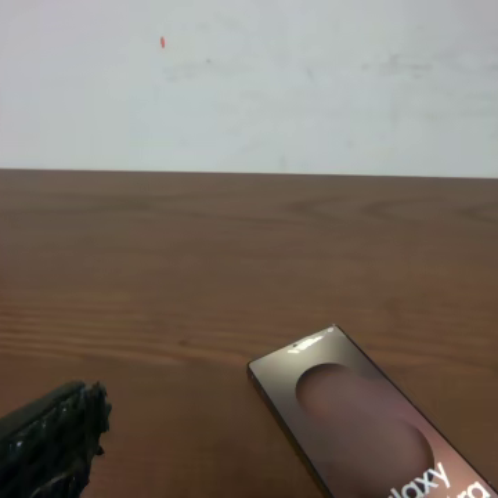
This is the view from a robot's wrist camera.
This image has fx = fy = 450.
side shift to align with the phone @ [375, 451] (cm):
right 3.8
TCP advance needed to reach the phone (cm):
10.9
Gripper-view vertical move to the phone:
down
